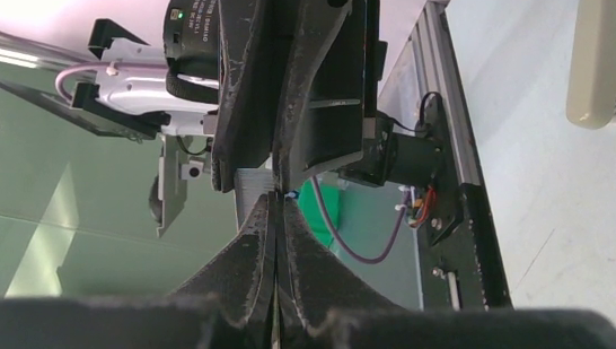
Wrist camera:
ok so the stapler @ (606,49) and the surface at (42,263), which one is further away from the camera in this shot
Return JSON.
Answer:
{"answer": "surface at (42,263)"}
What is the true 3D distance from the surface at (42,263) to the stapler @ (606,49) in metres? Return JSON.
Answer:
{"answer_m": 2.133}
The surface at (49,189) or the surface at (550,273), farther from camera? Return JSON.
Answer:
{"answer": "surface at (49,189)"}
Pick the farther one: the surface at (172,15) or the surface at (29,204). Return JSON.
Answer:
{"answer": "surface at (29,204)"}
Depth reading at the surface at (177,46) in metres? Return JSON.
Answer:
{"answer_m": 0.288}
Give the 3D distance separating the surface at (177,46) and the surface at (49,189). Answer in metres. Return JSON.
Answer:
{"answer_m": 1.654}
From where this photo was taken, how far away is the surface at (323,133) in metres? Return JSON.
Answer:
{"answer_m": 0.187}
